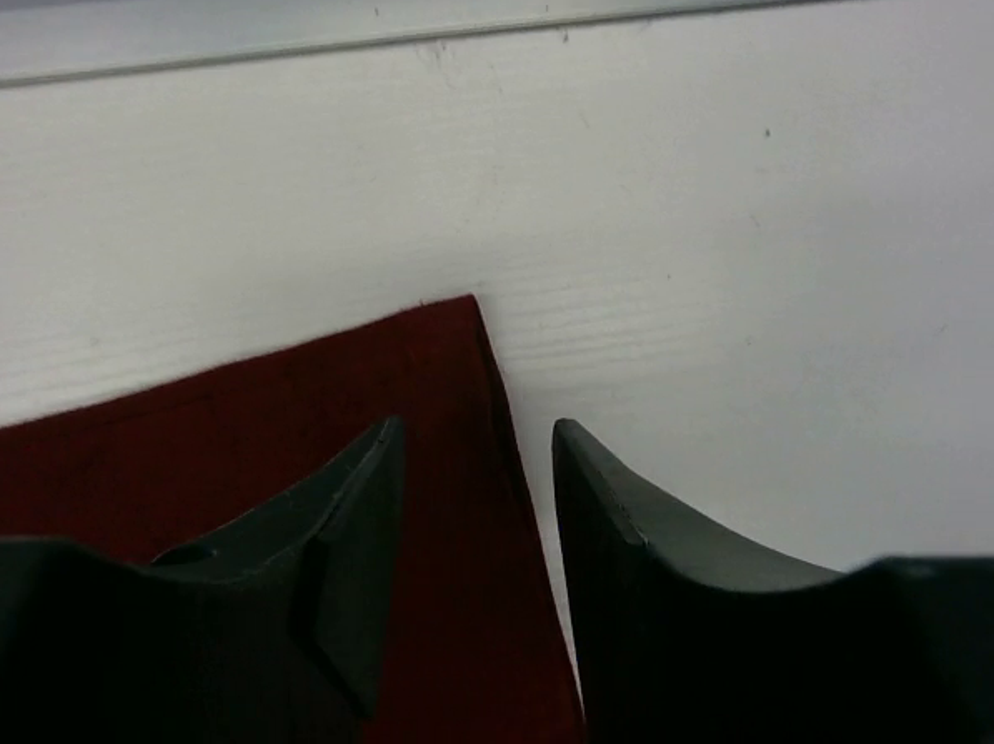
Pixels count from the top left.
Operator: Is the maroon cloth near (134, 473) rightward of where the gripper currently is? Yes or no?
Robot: no
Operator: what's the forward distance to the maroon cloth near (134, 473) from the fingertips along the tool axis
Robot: The maroon cloth near (134, 473) is 0.007 m ahead.
